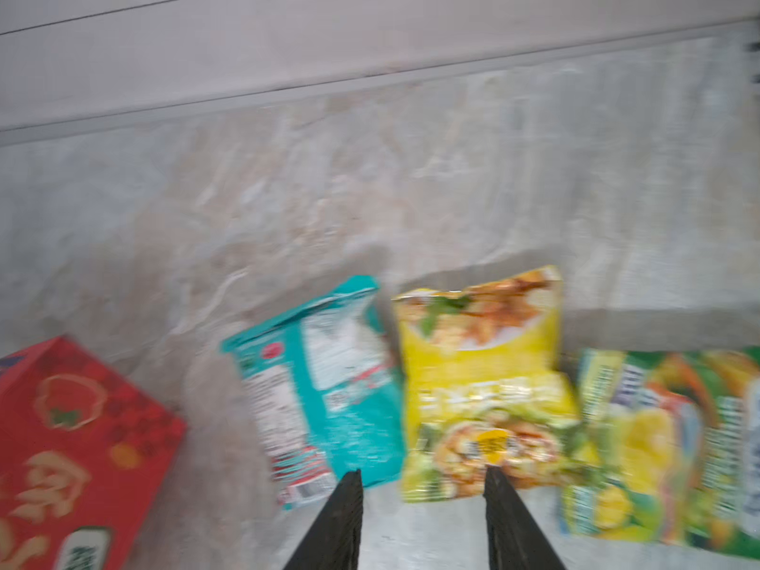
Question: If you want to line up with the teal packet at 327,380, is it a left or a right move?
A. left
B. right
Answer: A

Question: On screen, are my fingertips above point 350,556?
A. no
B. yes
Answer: B

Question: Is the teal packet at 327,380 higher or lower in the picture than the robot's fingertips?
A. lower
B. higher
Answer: B

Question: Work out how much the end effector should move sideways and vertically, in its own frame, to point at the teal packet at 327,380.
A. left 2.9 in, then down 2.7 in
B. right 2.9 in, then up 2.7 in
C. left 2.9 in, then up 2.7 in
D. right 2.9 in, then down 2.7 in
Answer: A

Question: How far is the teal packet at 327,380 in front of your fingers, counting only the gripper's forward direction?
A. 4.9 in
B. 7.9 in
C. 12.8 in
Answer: A

